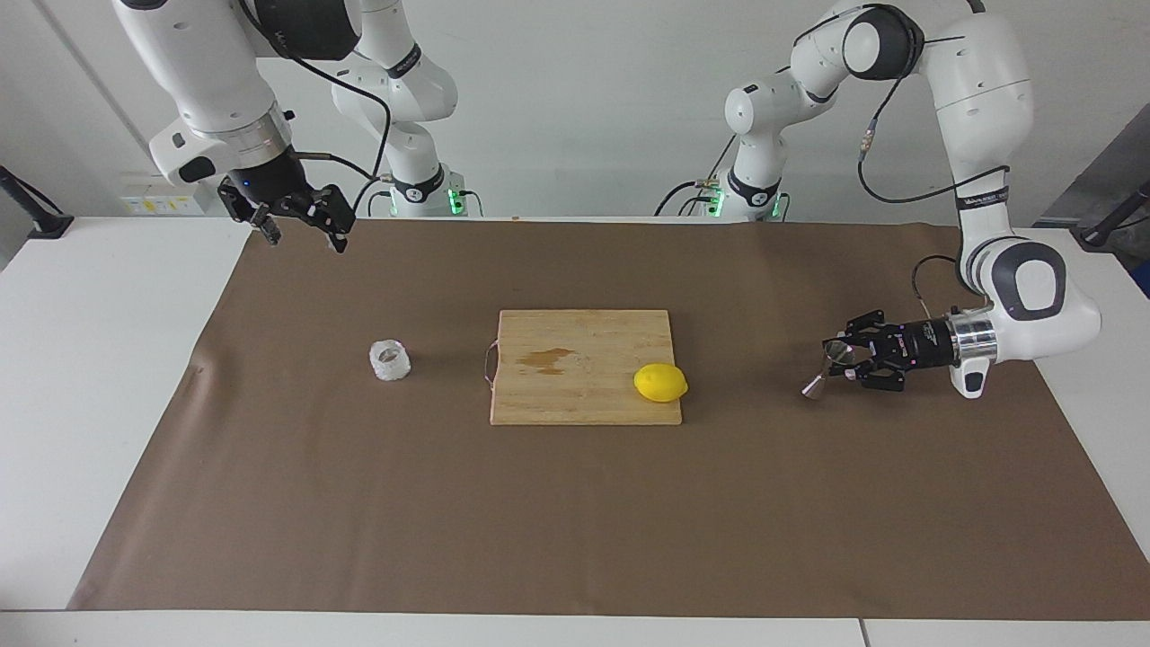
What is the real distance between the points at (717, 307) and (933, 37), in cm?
54.6
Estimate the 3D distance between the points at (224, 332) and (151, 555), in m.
0.41
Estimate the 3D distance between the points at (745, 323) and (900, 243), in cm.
44.3
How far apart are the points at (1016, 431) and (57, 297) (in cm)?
182.8
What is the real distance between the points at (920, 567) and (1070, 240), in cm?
91.7
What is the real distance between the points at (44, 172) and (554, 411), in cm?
209.1
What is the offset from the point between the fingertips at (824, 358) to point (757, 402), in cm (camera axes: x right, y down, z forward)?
-8.4, 8.2, 7.7
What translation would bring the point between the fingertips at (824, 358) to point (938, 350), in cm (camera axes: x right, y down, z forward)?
13.1, -1.8, -8.8
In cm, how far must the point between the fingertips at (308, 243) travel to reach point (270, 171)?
16.0
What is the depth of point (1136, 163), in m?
2.11
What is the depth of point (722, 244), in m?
1.22
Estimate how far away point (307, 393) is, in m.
0.99
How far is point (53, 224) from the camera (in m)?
1.21
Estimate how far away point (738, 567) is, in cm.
82.3
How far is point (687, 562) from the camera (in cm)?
82.6
